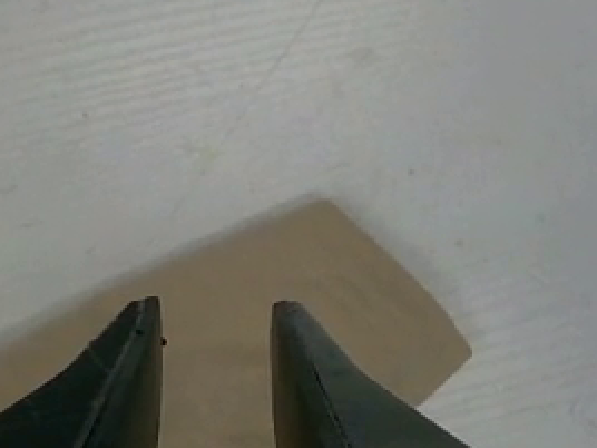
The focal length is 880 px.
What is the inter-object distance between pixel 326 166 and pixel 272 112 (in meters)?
0.02

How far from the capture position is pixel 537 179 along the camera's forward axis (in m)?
0.29

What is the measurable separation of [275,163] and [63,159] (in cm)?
6.6

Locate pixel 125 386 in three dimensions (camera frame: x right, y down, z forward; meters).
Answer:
(-0.021, 0.019, 0.103)

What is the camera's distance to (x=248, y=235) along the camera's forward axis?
0.28m

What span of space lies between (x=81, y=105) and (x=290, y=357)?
168 mm

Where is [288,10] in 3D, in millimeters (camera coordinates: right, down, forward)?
(-4, -66, 273)

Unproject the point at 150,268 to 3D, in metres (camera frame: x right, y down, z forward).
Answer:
(-0.047, 0.014, 0.273)

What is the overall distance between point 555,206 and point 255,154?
9.8 cm

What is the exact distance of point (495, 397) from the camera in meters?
0.29

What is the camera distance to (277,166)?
0.28 m

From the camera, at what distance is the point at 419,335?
0.29 metres

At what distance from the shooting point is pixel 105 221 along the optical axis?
0.27 meters

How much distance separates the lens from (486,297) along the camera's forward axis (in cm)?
28.8

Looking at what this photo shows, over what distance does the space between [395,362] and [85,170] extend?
0.12 metres

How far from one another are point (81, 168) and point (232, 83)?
0.177ft

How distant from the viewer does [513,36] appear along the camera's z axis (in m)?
0.28

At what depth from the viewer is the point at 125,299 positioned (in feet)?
0.90
